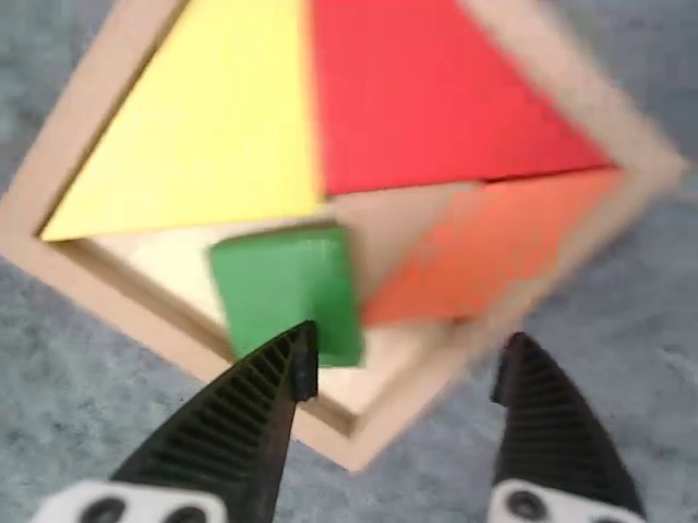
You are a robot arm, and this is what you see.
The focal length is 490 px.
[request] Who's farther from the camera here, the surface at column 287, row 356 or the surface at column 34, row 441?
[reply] The surface at column 34, row 441.
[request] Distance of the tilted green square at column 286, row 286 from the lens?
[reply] About 12.6 cm.
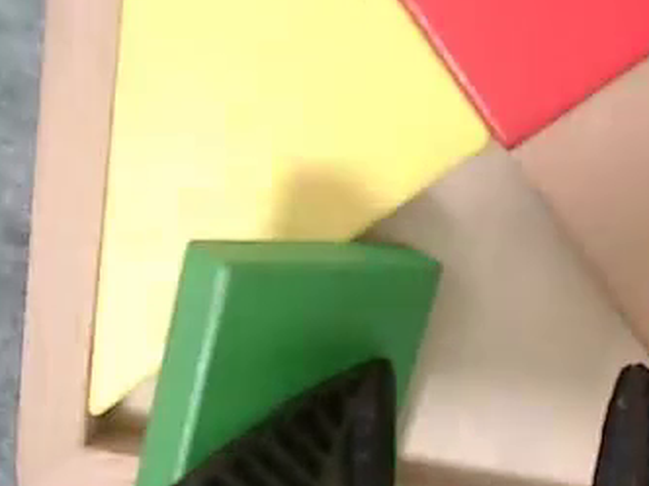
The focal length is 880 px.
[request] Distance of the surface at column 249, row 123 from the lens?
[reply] About 12.0 cm.
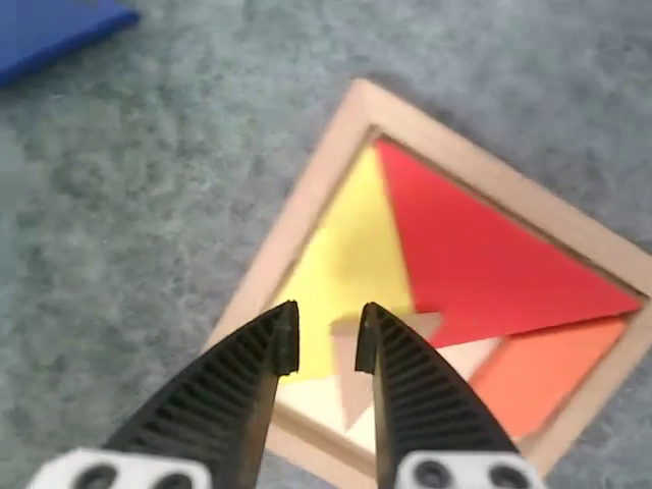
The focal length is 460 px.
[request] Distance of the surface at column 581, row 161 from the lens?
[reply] About 14.6 cm.
